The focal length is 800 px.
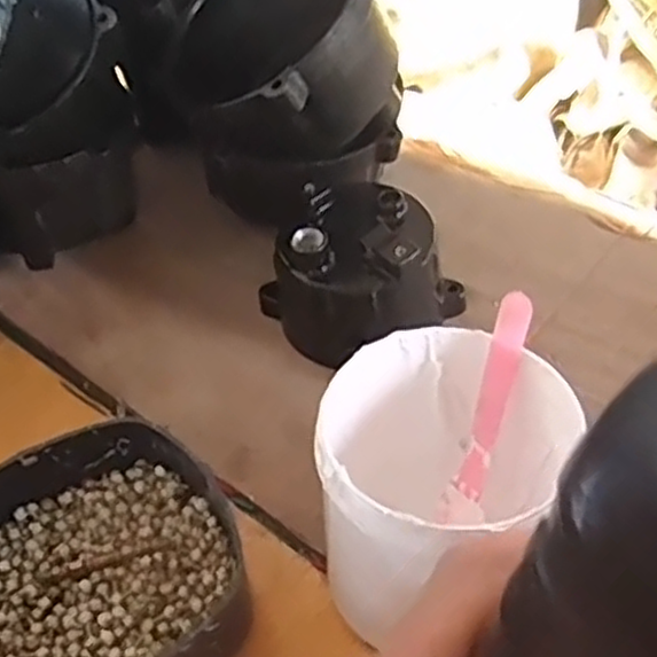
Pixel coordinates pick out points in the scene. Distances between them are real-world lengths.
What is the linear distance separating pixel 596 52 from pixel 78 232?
105.8 cm

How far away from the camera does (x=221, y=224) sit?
1.764 ft

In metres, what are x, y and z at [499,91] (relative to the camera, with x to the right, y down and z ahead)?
(0.295, -0.406, 1.417)

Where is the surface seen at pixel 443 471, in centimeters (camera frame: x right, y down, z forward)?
(5.0, 6.2, 34.2)

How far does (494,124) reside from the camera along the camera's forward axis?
1443 millimetres

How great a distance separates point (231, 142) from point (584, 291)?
0.704ft

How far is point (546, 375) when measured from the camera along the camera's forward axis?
0.298m

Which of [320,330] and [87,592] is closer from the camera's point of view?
[87,592]

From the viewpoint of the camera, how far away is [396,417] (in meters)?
0.328

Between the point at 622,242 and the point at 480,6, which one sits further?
the point at 480,6

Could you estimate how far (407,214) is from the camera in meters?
0.438

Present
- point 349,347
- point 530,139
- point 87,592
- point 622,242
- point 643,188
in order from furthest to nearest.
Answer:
point 530,139 → point 643,188 → point 622,242 → point 349,347 → point 87,592

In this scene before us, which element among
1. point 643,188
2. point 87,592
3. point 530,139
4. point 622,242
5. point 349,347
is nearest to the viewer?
point 87,592

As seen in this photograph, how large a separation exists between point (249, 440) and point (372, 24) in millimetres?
225

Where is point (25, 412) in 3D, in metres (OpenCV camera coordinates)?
(-0.163, 0.046, 0.435)

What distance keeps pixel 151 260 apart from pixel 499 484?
286 mm

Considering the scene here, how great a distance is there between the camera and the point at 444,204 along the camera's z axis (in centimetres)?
52.5

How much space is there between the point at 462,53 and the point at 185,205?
0.990 meters

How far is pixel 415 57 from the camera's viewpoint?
1442 mm

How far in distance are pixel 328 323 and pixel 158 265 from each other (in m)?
0.151

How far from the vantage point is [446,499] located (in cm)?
33.9

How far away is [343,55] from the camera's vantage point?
1.388 feet

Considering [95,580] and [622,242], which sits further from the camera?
[622,242]
